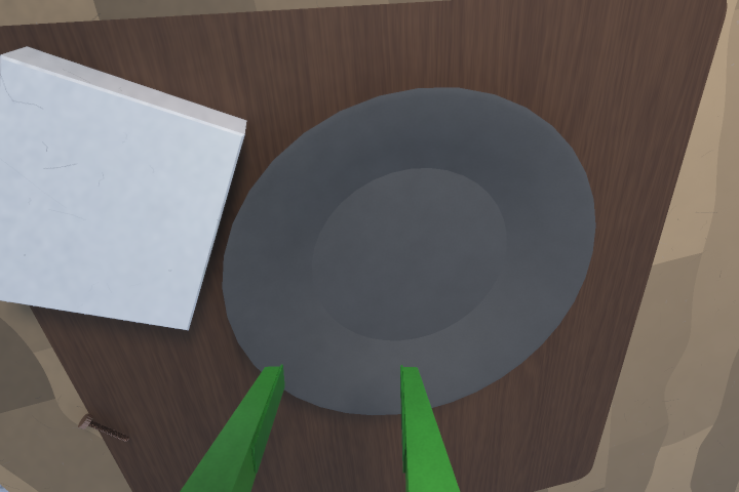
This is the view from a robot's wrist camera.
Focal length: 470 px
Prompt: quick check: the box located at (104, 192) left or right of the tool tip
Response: left

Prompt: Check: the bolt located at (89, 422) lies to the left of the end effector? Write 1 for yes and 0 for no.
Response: 1

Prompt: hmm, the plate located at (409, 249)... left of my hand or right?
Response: right

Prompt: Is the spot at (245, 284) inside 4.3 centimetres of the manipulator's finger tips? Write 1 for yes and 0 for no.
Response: 0

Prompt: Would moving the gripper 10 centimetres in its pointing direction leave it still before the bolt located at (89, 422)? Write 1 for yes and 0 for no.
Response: 0

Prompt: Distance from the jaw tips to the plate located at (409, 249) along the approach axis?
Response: 73 millimetres

